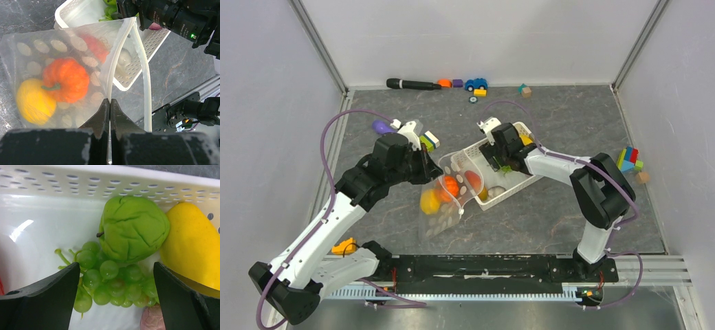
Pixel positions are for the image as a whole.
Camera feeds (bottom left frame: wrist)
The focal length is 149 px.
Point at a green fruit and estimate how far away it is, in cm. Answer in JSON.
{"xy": [133, 226], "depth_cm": 12.3}
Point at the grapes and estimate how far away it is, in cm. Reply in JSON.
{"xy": [123, 289], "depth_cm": 14.1}
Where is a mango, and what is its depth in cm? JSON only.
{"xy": [196, 251], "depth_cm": 13.8}
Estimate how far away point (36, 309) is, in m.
0.069
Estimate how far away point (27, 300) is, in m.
0.063
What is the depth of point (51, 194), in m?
0.150
